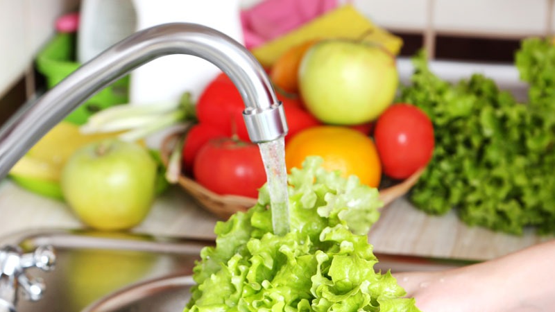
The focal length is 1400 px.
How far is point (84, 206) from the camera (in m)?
1.142
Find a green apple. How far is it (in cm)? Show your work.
Location: (347, 81)
Edge pixels: (298, 82), (398, 80)
Apparent size = √((398 - 298)² + (82 - 80)²) = 100 px
Actual size ≈ 8.3 cm
Depth = focal length · actual size / apparent size = 1400 · 8.3 / 100 = 116.2 cm
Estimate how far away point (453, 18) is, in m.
1.420
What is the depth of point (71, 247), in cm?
114.2
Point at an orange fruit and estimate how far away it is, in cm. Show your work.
Location: (337, 152)
Edge pixels: (289, 139), (379, 163)
Apparent size = √((379 - 289)² + (163 - 139)²) = 93 px
Actual size ≈ 7.6 cm
Depth = focal length · actual size / apparent size = 1400 · 7.6 / 93 = 114.4 cm
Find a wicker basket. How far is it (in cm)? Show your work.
Location: (248, 202)
Edge pixels: (175, 181), (406, 192)
Apparent size = √((406 - 175)² + (192 - 181)²) = 231 px
Actual size ≈ 19.0 cm
Depth = focal length · actual size / apparent size = 1400 · 19.0 / 231 = 115.2 cm
